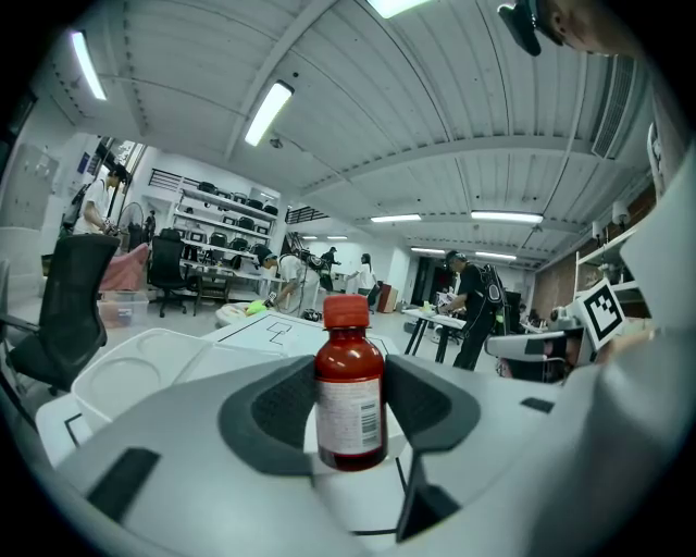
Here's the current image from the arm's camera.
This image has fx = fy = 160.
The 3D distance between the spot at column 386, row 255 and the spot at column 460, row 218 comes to 2.37 m.
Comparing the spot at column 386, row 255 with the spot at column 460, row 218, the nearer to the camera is the spot at column 460, row 218.
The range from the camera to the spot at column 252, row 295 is 3.05 m.
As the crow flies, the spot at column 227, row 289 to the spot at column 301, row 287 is 1.32 m.
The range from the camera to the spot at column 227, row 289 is 2.21 m.
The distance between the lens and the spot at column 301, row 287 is 1.98 m.
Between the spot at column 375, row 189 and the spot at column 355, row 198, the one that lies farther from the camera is the spot at column 355, row 198.
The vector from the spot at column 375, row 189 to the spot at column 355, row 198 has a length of 0.68 m.
